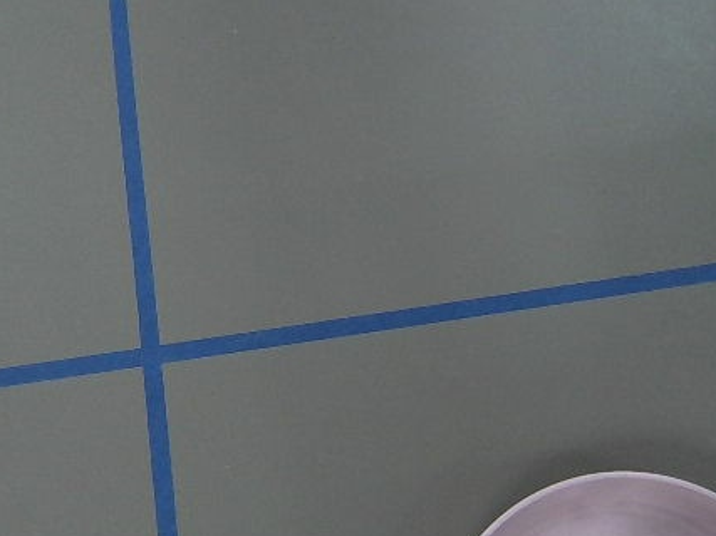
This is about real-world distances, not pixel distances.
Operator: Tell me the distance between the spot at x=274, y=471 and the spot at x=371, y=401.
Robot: 6.3 centimeters
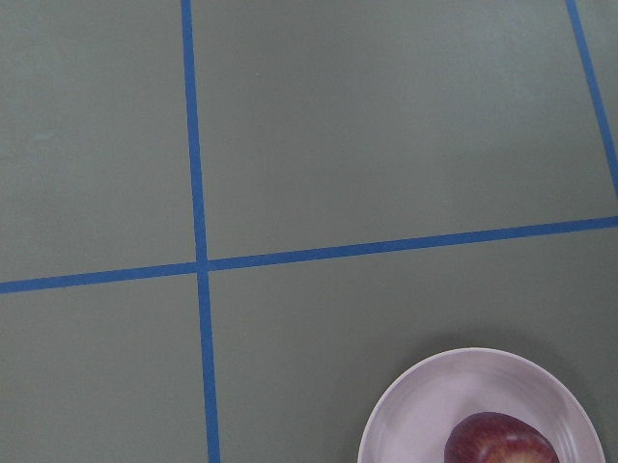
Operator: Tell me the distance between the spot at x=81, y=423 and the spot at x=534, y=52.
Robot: 56.1 centimeters
